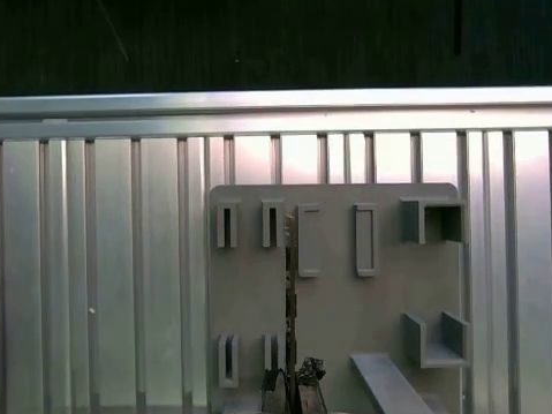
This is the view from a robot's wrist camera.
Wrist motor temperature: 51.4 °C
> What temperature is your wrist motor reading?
51.4 °C.
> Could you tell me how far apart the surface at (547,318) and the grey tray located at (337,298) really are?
approximately 18.2 cm
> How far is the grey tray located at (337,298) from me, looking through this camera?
approximately 38.0 cm
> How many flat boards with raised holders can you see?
One.
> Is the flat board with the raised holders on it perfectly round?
No, it's roughly square with rounded corners.
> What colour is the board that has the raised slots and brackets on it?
Grey.
